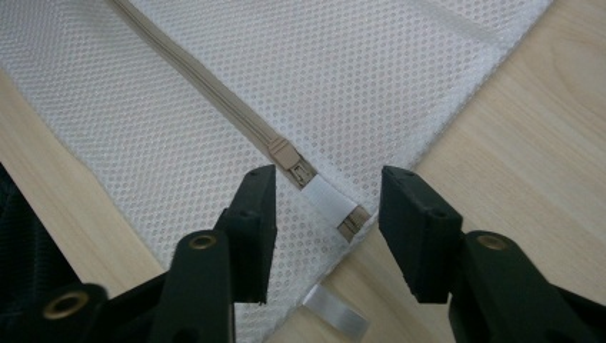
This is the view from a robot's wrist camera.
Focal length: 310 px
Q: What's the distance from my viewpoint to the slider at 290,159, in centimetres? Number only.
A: 15.8
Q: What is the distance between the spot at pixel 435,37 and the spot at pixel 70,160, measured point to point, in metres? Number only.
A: 0.213
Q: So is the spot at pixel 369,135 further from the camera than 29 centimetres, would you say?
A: no
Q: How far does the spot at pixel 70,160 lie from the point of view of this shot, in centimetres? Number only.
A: 17.6
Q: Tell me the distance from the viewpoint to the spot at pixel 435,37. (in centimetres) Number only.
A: 16.4
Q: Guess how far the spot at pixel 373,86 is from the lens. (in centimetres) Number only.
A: 16.2
